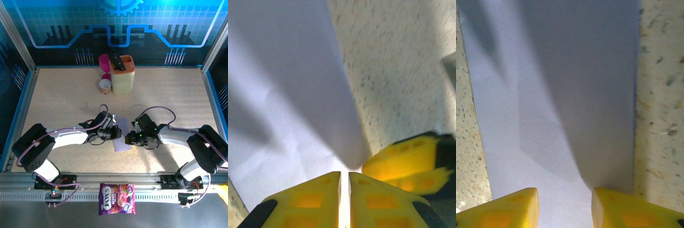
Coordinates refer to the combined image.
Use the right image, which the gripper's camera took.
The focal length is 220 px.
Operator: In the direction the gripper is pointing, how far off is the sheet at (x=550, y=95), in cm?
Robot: 2.4 centimetres.
